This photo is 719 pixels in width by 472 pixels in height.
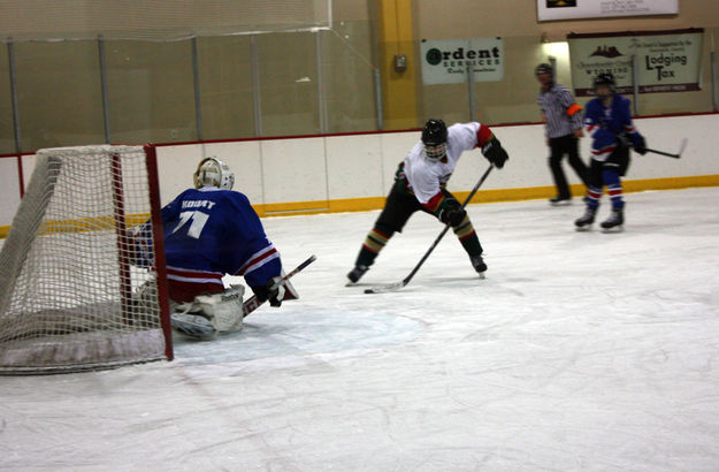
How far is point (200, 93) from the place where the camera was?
18.3m

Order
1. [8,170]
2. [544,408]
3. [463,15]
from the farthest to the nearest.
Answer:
[463,15]
[8,170]
[544,408]

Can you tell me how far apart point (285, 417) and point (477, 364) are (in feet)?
3.83

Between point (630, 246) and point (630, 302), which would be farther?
point (630, 246)

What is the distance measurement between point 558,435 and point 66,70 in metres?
14.0

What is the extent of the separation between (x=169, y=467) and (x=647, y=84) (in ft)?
50.5

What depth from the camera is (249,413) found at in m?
5.10

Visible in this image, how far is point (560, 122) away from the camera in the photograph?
52.3ft

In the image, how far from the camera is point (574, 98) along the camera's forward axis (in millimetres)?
19096

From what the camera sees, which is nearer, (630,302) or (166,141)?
(630,302)

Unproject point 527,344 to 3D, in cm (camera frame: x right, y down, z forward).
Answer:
(61, 40, 645)

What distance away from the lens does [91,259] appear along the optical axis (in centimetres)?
651

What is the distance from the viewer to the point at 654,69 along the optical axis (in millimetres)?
19216

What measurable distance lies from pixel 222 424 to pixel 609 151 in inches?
325

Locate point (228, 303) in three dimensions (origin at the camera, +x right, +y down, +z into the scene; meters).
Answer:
(-0.53, 0.27, 7.06)

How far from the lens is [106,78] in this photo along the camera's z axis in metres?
17.8

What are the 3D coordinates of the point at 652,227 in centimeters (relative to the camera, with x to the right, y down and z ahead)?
(218, -6, 1311)

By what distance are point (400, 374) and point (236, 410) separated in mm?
789

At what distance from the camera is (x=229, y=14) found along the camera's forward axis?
1983cm

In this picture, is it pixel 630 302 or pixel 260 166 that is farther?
pixel 260 166

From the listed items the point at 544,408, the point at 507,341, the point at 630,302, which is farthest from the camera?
the point at 630,302

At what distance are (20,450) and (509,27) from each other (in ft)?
57.1

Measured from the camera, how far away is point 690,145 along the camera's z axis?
18.9 metres
